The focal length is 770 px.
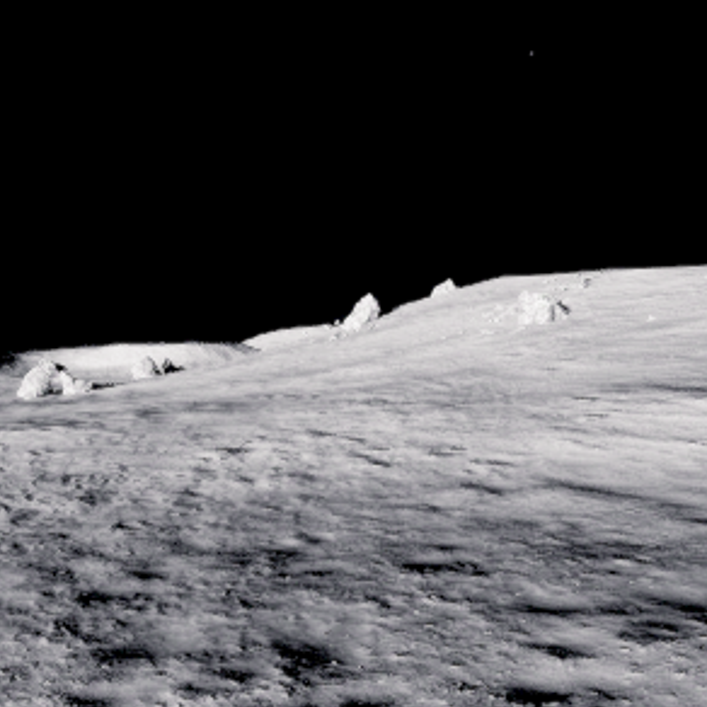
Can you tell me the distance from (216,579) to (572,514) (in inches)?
236

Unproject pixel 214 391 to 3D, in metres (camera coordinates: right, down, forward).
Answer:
(-9.00, 2.75, 50.77)

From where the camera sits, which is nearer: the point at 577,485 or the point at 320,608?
the point at 320,608

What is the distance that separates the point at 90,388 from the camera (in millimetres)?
69949

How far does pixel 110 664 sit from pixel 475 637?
11.5ft

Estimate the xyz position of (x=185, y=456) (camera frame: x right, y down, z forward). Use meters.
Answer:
(-4.81, 3.08, 22.25)

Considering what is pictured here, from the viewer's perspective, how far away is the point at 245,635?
305 inches

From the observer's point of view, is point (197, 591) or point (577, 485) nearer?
point (197, 591)

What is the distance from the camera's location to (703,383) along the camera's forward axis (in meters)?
27.0

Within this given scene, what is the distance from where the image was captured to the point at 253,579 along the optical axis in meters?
9.83

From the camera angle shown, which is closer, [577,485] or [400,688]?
[400,688]

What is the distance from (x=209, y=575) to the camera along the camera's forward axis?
1019 centimetres

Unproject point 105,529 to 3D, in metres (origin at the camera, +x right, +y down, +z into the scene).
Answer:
(-4.39, 3.19, 13.66)

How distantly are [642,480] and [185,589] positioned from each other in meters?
9.47

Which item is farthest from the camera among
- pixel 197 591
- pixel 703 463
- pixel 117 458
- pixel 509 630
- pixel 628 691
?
pixel 117 458

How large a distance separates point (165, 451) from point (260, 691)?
17.8 m

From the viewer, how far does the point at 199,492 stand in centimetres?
1672

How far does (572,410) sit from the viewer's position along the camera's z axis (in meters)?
24.5

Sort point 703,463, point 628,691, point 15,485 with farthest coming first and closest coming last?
1. point 15,485
2. point 703,463
3. point 628,691

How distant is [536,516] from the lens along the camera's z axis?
41.0 feet

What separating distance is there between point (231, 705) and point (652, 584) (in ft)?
16.9

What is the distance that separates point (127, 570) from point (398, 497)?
581cm

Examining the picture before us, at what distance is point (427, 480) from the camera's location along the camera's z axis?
53.6 ft
